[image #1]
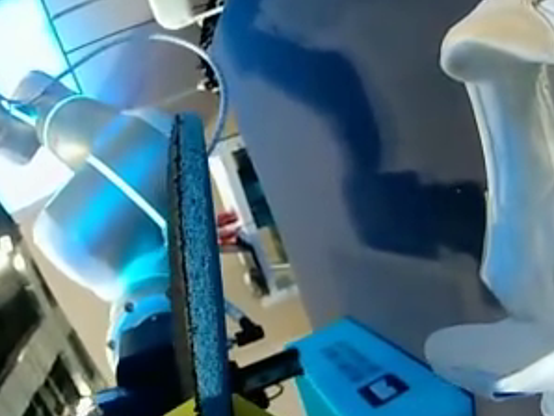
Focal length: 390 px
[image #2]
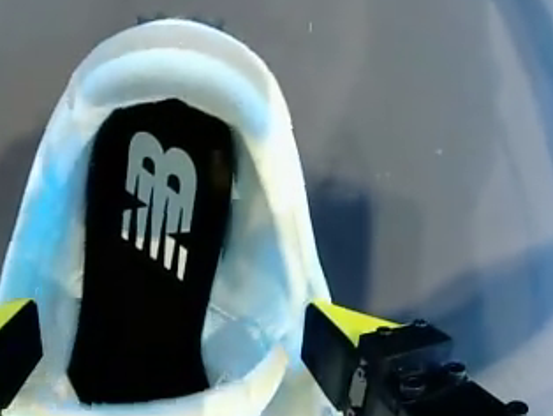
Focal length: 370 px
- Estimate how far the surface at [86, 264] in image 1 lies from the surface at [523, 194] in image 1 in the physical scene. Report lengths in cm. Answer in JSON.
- {"estimate_cm": 33.9}
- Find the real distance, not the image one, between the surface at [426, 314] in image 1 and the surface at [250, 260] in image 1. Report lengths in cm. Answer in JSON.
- {"estimate_cm": 142.7}
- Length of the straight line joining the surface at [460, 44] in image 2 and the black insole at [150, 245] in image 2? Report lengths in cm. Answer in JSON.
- {"estimate_cm": 25.2}
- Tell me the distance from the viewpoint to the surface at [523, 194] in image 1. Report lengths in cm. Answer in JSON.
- {"estimate_cm": 18.0}
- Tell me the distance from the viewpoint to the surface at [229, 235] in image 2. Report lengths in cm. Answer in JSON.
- {"estimate_cm": 15.0}
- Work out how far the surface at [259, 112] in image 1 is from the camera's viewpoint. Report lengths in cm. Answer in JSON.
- {"estimate_cm": 77.4}
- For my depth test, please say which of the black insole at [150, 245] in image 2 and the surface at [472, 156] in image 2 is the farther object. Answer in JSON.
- {"estimate": "surface at [472, 156] in image 2"}
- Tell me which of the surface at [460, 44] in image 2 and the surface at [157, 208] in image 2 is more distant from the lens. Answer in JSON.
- {"estimate": "surface at [460, 44] in image 2"}
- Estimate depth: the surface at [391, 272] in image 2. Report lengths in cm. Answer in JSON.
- {"estimate_cm": 23.4}
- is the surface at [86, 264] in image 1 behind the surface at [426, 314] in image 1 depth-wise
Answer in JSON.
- {"estimate": false}
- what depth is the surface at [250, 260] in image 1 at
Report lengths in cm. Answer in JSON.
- {"estimate_cm": 183.4}
